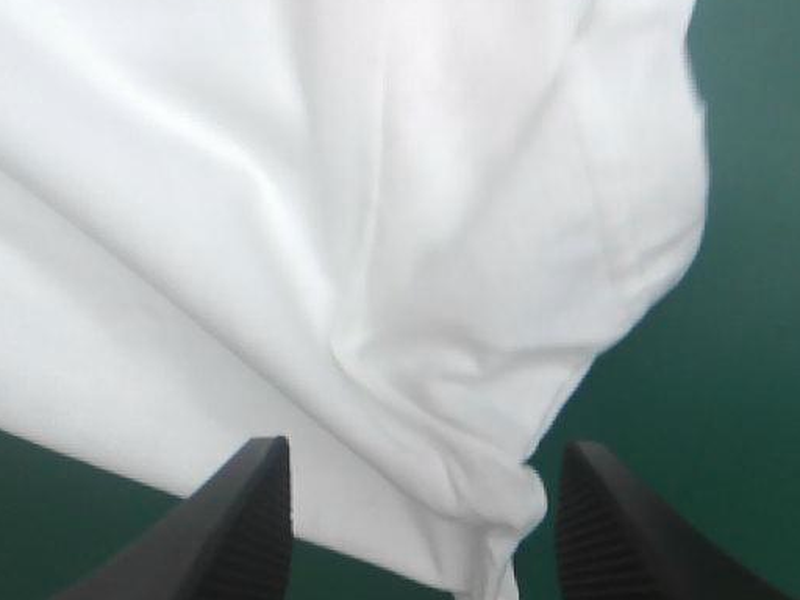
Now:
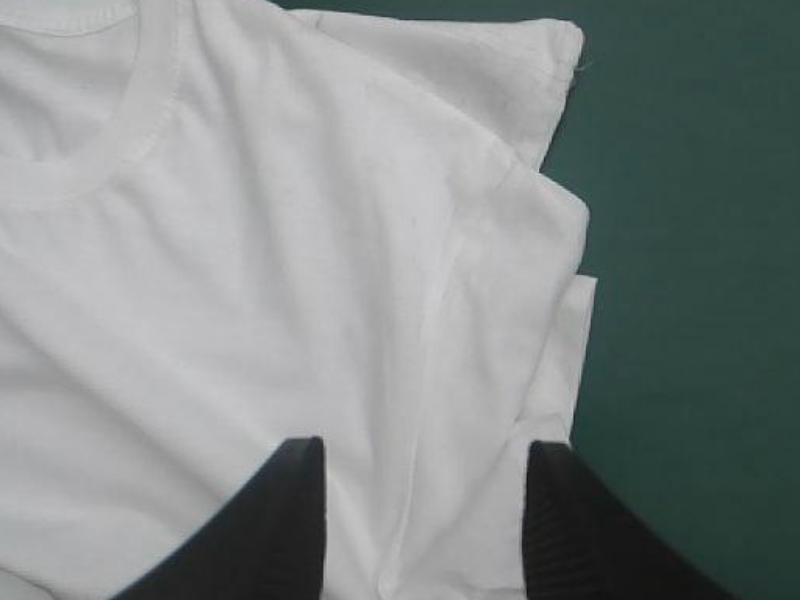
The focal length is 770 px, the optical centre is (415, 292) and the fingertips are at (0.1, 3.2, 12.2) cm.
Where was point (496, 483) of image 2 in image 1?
[531, 161]
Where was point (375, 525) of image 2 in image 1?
[322, 240]
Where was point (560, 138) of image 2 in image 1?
out of view
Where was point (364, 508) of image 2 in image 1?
[302, 211]
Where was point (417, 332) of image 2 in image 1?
out of view
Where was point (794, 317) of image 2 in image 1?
out of view
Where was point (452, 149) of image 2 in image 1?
out of view
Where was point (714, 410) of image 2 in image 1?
out of view
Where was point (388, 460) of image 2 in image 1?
[336, 129]
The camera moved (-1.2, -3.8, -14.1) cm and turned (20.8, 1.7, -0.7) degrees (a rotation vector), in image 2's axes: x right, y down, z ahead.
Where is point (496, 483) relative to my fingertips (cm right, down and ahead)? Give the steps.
Match in image 1: (531, 161)
Lens distortion: too large to triangulate
Depth ≈ 31.8 cm
Right of the camera = (x − centre x) × depth / focal length = (496 − 415) × 31.8 / 770 = 3.3 cm
Down from the camera = (y − centre y) × depth / focal length = (483 − 292) × 31.8 / 770 = 7.9 cm
From the fingertips = (right, down, depth) − fingertips = (3.3, 7.9, 31.8) − (0.1, 3.2, 12.2) = (3.2, 4.7, 19.6) cm
If I closed now, would that point be between the fingertips? no
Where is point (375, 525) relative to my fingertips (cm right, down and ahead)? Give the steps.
Match in image 1: (322, 240)
Lens distortion: small
Corrected for the turn = (322, 240) rotated by (-20.8, -1.7, 0.7) degrees = (293, 526)
Parallax in x = 293 − 375 = -82 px
Pixels from centre = 293 − 415 = -122 px
Depth = (focal length × move right − pixels from centre × move ahead) / parallax = (770 × (-1.2) − (-122) × (-14.1)) / (-82) = (-924 − 1720.2) / (-82) = -2644.2 / (-82) = 32.2 cm
Right of the camera = (x − centre x) × depth / focal length = (375 − 415) × 32.2 / 770 = -1.7 cm
Down from the camera = (y − centre y) × depth / focal length = (525 − 292) × 32.2 / 770 = 9.7 cm
From the fingertips = (right, down, depth) − fingertips = (-1.7, 9.7, 32.2) − (0.1, 3.2, 12.2) = (-1.8, 6.5, 20.0) cm
If I closed now, would that point be between the fingertips? no
